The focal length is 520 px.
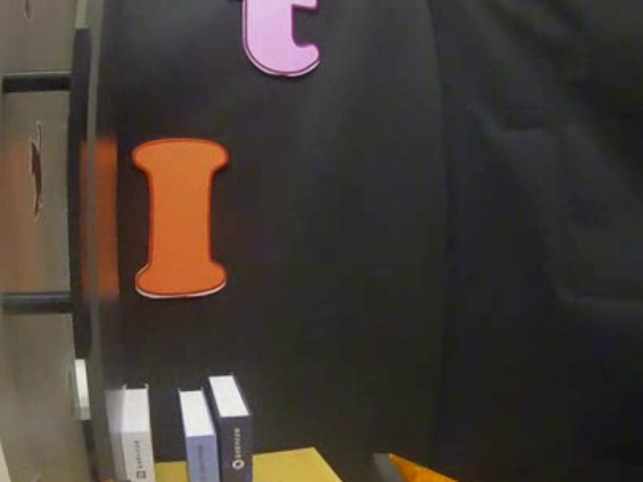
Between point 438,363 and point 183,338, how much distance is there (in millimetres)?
585

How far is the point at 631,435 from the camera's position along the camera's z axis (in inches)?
30.97

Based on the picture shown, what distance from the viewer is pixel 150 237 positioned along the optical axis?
87.2cm

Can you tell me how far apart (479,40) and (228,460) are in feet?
3.449

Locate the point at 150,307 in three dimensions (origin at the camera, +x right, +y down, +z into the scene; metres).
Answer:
(-0.313, 0.140, 0.890)

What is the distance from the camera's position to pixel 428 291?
3.612 feet

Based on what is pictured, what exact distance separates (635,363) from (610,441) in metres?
0.185

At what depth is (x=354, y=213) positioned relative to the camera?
103.3cm

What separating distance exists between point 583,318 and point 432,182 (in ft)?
1.506

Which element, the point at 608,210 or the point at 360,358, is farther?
the point at 360,358

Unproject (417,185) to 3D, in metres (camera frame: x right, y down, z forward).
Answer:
(0.211, -0.136, 1.083)

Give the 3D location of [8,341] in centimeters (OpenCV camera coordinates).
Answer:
(-12.9, 4.7, 17.9)

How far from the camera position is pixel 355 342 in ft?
3.430

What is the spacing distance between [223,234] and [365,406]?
1.727ft

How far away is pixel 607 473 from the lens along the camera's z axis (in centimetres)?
80.8

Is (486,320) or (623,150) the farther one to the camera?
(486,320)

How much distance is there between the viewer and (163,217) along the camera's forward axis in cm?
87.3

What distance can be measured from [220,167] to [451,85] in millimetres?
573

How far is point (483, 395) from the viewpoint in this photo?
3.408 feet

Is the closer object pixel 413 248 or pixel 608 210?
pixel 608 210

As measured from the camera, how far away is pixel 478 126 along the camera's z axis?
41.20 inches
